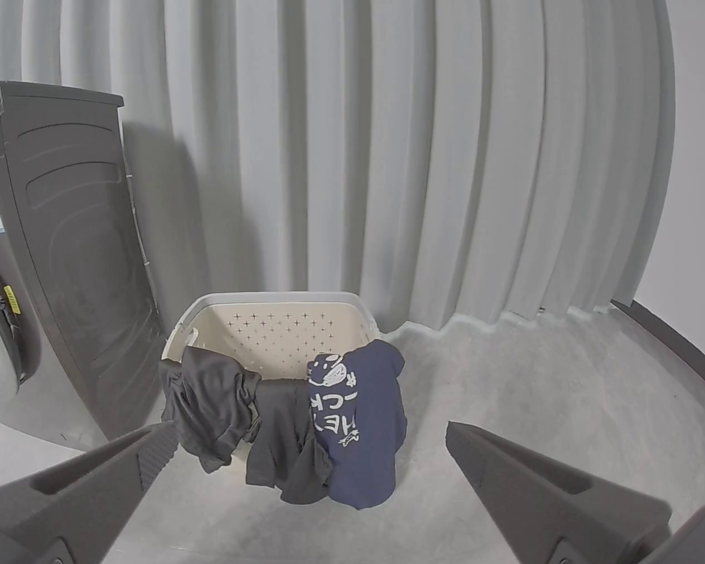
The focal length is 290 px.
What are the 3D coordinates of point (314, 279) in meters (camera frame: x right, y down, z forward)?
(-0.128, -0.008, 0.990)

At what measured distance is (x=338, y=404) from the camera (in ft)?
1.405

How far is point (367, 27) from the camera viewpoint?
67.2 cm

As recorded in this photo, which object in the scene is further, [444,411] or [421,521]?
[444,411]

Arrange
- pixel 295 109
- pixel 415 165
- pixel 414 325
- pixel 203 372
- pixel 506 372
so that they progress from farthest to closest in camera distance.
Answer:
pixel 414 325
pixel 506 372
pixel 415 165
pixel 295 109
pixel 203 372

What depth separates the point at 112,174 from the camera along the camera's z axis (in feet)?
1.662

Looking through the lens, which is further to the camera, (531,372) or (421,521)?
(531,372)

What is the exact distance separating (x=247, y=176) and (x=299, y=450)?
2.496ft

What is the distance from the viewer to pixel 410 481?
23.22 inches

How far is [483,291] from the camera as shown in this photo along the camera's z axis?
112.7 cm

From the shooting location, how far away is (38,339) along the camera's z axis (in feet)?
1.062

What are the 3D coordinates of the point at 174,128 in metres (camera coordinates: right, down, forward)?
(-0.518, -0.469, 0.704)

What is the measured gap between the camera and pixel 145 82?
1.930 ft

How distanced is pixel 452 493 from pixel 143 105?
4.207 ft

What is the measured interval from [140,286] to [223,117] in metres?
0.537

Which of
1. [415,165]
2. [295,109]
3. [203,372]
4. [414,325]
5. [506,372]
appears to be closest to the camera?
[203,372]

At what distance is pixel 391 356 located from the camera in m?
0.454

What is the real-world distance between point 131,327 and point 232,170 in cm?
53.8

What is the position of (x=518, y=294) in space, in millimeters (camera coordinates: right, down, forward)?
(712, 53, 1183)

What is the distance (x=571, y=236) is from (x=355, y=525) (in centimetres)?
126.9

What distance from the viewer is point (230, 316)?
63.3 cm

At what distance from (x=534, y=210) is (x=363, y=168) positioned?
688mm
